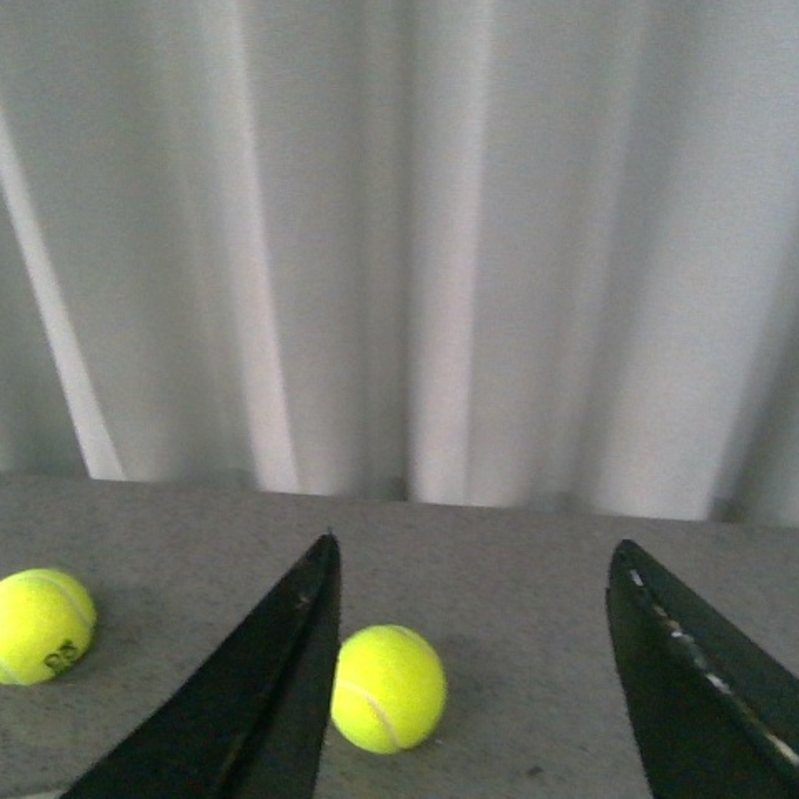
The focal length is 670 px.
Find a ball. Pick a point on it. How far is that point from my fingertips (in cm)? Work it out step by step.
Where the fingertips would meet: at (460, 556), depth: about 10.0 cm
Ball: at (392, 689), depth: about 35.4 cm
Forward = object depth - fingertip depth = 35.4 - 10.0 = 25.4 cm
Right of the fingertips: about -1.7 cm
Down from the fingertips: about 12.9 cm
Total distance = sqrt(forward^2 + right^2 + down^2) = sqrt(25.4^2 + (-1.7)^2 + 12.9^2) = 28.5 cm
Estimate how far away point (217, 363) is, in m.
0.55
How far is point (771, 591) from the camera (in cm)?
49.4
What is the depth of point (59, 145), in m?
0.43
